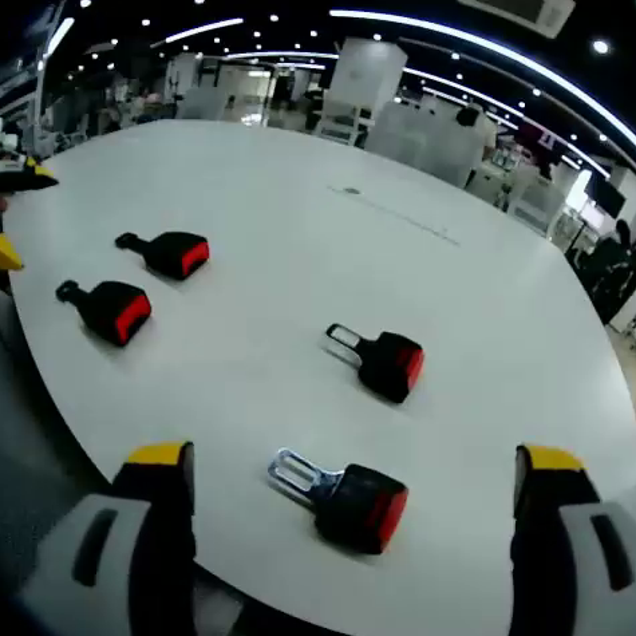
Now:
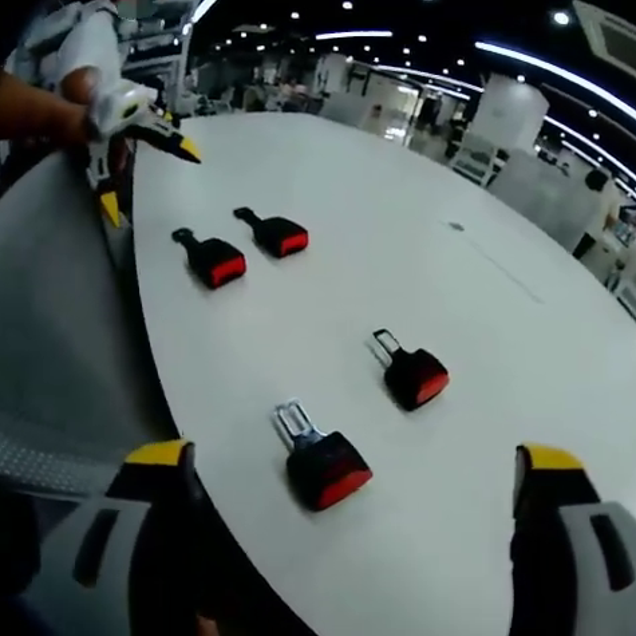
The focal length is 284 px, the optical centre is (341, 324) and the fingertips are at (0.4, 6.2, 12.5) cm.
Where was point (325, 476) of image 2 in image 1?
[370, 521]
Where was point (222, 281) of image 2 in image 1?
[130, 332]
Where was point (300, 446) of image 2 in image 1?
[321, 499]
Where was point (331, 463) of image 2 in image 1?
[368, 504]
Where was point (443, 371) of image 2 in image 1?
[417, 348]
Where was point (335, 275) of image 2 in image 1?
[251, 283]
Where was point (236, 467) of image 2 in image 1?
[267, 552]
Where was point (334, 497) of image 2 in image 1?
[387, 535]
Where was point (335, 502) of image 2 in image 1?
[389, 539]
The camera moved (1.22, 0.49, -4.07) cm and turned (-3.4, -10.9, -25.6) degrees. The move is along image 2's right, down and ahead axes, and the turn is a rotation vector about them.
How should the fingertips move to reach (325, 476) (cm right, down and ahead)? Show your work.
Same point in image 1: (370, 521)
Lens distortion: too large to triangulate
Depth by eye ≈ 17.0 cm
Right of the camera ≈ -1.1 cm
Down from the camera ≈ 10.1 cm
From the fingertips = (right, down, depth) - fingertips = (-1.1, 10.1, 17.0) - (0.4, 6.2, 12.5) = (-1.5, 3.9, 4.5) cm
Is that point where the fingertips would close? no
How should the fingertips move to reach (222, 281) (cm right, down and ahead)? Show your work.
Same point in image 1: (130, 332)
Lens distortion: too large to triangulate
Depth by eye ≈ 29.8 cm
Right of the camera ≈ -13.4 cm
Down from the camera ≈ -4.8 cm
From the fingertips = (right, down, depth) - fingertips = (-13.4, -4.8, 29.8) - (0.4, 6.2, 12.5) = (-13.8, -11.0, 17.3) cm
Is that point where the fingertips would close? no
